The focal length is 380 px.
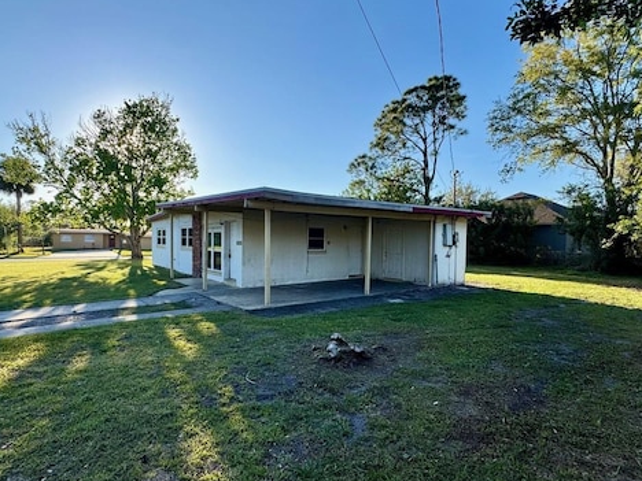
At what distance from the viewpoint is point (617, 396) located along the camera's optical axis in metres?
3.93

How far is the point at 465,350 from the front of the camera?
209 inches

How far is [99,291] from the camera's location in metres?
9.73

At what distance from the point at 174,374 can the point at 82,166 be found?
20.8 meters

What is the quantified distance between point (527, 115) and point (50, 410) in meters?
22.0

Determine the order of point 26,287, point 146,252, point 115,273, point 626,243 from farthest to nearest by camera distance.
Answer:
point 146,252 → point 626,243 → point 115,273 → point 26,287

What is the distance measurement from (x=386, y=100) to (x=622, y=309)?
17589mm

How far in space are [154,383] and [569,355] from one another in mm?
5248

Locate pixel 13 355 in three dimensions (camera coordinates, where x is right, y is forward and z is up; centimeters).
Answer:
(-390, 451, -146)

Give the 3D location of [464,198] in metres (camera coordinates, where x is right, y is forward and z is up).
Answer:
(9.39, 26.12, 2.75)

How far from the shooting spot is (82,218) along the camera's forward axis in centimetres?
2104

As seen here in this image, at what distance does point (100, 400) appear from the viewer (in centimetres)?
335

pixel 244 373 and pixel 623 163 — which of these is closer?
pixel 244 373

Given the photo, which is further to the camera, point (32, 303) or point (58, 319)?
point (32, 303)

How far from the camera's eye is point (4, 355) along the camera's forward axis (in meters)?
4.50

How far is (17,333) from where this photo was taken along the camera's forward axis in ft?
18.1

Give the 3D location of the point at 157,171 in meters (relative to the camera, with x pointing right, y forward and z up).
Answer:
(-9.41, 21.35, 3.87)

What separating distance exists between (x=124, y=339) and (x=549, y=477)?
5.27 metres

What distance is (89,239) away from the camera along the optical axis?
40462 millimetres

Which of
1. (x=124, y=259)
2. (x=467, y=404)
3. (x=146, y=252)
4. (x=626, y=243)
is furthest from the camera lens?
(x=146, y=252)

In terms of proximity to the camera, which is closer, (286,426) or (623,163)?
(286,426)

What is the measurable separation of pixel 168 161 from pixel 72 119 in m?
5.67

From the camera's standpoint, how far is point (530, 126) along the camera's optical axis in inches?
775
